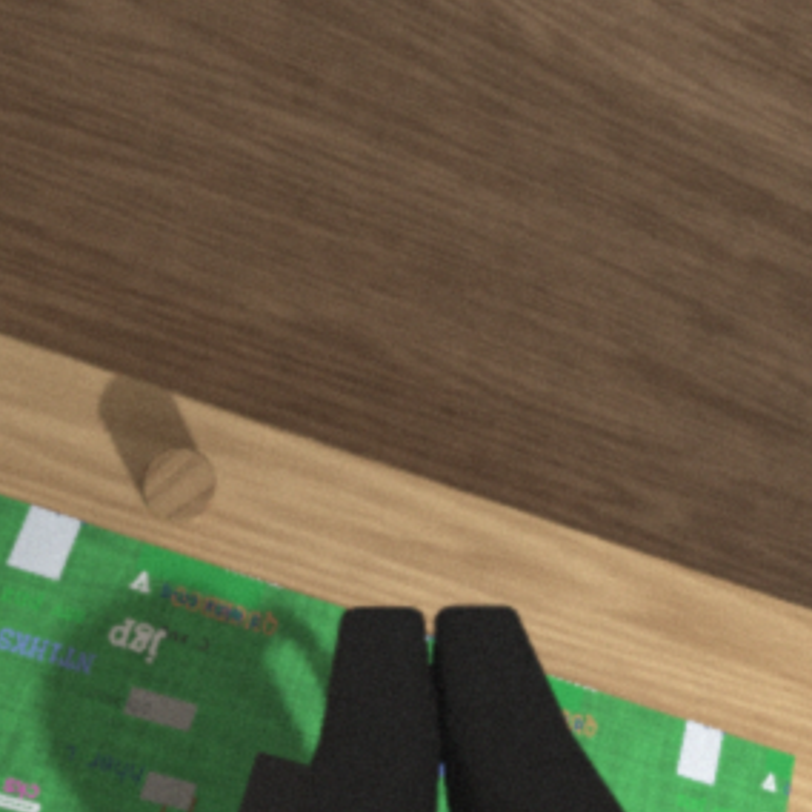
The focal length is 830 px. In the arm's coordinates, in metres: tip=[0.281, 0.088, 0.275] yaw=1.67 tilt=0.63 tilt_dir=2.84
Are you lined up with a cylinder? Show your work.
Cylinder: at (178, 484)
Going straight down, the gripper lands at: (182, 533)
Gap right in the picture ≈ -0.004 m
Gap up in the picture ≈ 0.024 m
Picture right, in the arm's axes = (cos(yaw), sin(yaw)) = (cos(1.67), sin(1.67)) = (-0.099, 0.995)
Picture up, in the arm's axes = (-sin(yaw), cos(yaw)) = (-0.995, -0.099)
Move = gap right × picture right + gap up × picture up = -0.004 × (-0.099, 0.995) + 0.024 × (-0.995, -0.099) = (-0.023, -0.006) m
Target = tip + move = (0.281, 0.088) + (-0.023, -0.006) = (0.258, 0.082) m
Length of the move = √((-0.023)² + (-0.006)²) = 0.024 m
Lined up (within 0.02 m)? 0.024 ≥ 0.02, so no
